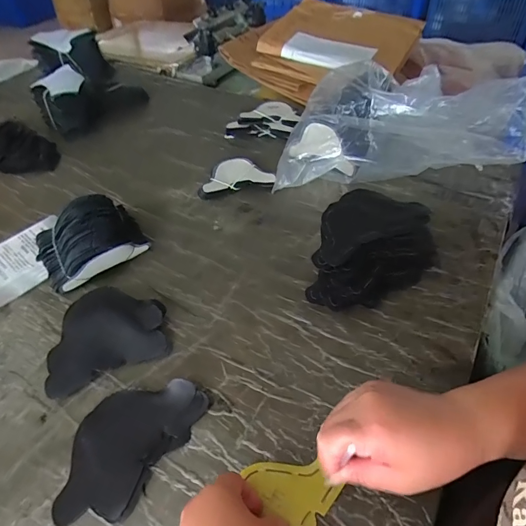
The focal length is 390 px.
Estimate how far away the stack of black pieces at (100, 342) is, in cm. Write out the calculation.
Edge pixels: (46, 357), (165, 308)
Real size ≈ 16.4 cm
Apparent size = √((165 − 46)² + (357 − 308)²) = 129 px
Distance = focal length × real size / apparent size = 390 × 16.4 / 129 = 49.6 cm
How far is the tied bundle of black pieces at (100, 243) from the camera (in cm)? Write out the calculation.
Edge pixels: (36, 259), (126, 210)
Real size ≈ 14.4 cm
Apparent size = √((126 − 36)² + (259 − 210)²) = 102 px
Distance = focal length × real size / apparent size = 390 × 14.4 / 102 = 55.1 cm
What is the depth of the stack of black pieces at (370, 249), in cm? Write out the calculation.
Edge pixels: (312, 254), (436, 253)
Real size ≈ 16.5 cm
Apparent size = √((436 − 312)² + (254 − 253)²) = 124 px
Distance = focal length × real size / apparent size = 390 × 16.5 / 124 = 51.9 cm
